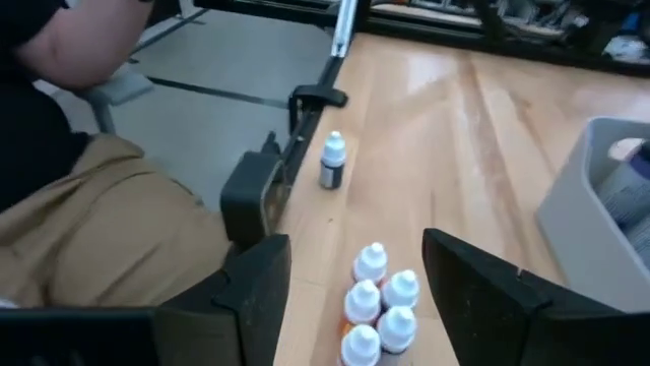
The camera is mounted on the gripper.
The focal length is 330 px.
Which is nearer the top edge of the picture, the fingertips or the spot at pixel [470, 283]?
The fingertips.

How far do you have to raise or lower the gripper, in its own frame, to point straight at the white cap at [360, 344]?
0.061 m down.

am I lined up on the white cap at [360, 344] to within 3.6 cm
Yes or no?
no

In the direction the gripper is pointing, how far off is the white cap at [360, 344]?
Approximately 0.014 m.

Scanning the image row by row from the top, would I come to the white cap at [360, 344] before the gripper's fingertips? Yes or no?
No.

